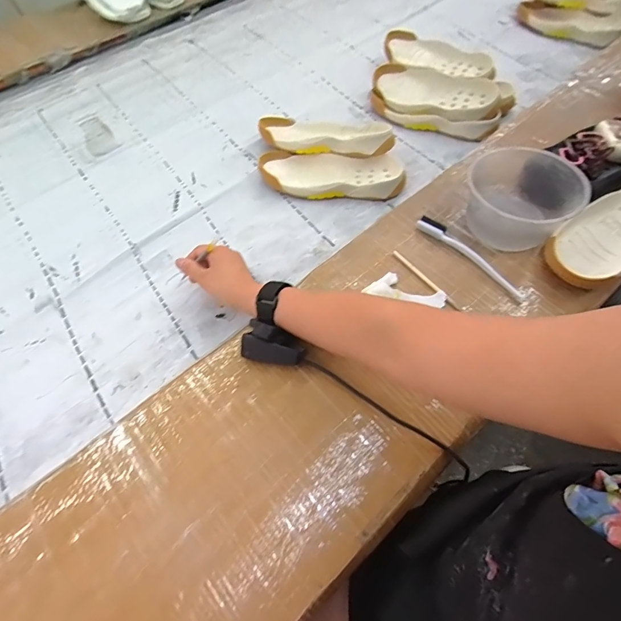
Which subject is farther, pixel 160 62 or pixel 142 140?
pixel 160 62

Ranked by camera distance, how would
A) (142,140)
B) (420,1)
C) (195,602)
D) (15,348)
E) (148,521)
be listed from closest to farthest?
1. (195,602)
2. (148,521)
3. (15,348)
4. (142,140)
5. (420,1)

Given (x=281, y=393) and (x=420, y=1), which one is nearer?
(x=281, y=393)

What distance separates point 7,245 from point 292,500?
0.603 meters

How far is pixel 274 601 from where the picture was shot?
0.331m

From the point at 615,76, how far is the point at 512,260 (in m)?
0.457

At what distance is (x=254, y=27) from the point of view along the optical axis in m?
0.966

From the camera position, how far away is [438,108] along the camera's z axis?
670 mm

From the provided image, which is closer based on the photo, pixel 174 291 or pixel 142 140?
pixel 174 291

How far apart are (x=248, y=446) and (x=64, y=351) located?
29.8 cm

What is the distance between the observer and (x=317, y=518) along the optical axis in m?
0.361

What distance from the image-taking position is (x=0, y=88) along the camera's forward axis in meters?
0.833

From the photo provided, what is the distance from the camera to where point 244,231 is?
598 millimetres

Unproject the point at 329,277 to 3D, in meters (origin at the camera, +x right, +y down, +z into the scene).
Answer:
(0.025, -0.043, 0.498)

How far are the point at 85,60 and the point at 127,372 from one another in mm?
813

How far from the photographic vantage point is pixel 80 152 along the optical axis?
2.351ft

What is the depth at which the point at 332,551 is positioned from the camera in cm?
34.8

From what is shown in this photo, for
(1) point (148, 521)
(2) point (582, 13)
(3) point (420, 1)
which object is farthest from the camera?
(3) point (420, 1)

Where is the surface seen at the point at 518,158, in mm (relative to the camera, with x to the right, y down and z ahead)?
(275, -201, 503)

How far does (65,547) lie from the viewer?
1.182 feet

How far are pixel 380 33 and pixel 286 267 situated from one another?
682 millimetres

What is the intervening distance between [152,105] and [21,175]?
28.4 centimetres

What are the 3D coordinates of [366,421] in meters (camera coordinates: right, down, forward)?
(0.059, 0.117, 0.402)
